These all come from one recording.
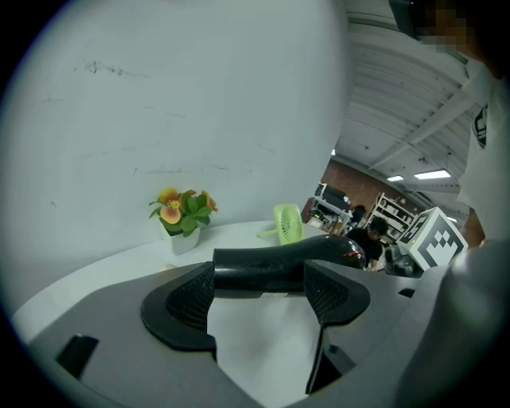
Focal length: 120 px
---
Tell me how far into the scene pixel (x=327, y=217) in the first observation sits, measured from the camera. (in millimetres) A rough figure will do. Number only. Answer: 3770
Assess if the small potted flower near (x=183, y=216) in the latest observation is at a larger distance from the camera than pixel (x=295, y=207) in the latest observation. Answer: No.
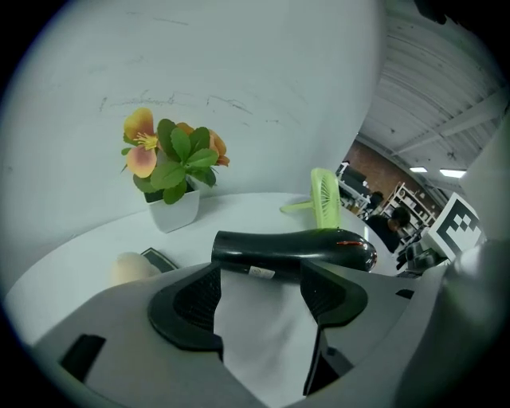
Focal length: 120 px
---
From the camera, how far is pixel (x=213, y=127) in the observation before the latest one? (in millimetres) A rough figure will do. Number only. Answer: 207
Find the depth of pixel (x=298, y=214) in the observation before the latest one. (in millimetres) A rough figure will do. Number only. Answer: 371
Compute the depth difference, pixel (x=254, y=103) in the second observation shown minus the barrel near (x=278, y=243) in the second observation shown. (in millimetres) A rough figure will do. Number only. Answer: 52
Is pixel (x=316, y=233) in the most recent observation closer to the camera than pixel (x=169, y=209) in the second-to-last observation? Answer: Yes.
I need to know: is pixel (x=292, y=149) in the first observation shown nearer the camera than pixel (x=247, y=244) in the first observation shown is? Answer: No.
